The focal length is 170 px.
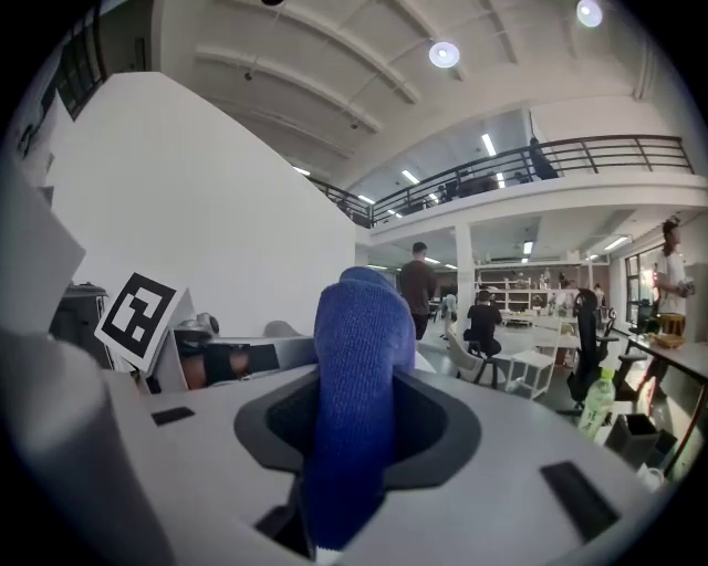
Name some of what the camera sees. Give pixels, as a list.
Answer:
- cloth [354,409]

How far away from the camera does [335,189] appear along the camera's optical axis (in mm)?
3733

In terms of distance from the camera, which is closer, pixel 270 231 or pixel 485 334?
pixel 270 231

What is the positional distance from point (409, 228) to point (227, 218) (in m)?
3.27

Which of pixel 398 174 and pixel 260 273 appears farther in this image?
pixel 398 174

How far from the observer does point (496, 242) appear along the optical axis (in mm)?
3455

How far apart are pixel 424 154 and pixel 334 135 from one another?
307.2 centimetres

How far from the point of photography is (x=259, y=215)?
4.636 feet

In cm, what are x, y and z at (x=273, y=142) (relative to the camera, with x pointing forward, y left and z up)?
(439.5, 291.7, 491.5)

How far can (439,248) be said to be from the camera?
4844mm

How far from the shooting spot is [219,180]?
112.6 centimetres

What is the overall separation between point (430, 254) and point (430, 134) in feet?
12.04

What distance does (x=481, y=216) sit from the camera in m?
2.33

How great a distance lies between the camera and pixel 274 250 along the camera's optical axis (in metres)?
1.53

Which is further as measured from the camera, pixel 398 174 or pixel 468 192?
pixel 398 174

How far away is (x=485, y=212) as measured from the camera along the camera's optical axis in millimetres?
2279

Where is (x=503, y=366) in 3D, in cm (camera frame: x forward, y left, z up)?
(200.0, -234.5, -133.8)

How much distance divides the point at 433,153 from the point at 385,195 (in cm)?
286.1
